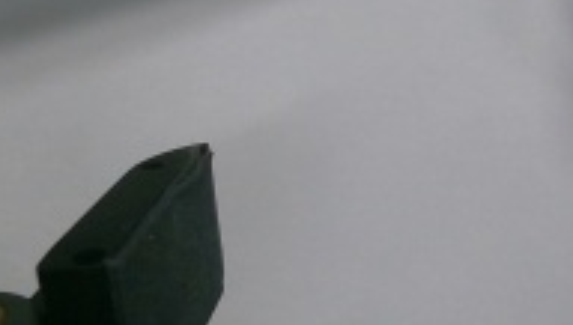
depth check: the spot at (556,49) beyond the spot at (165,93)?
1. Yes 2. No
1
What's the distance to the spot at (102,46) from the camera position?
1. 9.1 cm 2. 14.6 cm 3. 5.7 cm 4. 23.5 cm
4
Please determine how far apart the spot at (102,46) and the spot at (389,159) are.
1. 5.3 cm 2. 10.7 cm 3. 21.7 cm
2
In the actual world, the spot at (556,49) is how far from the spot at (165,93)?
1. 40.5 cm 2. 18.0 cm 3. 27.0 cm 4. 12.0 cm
2
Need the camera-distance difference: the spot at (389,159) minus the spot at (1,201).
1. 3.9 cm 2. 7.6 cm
1
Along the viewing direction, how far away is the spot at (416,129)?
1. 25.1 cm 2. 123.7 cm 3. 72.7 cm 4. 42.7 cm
1
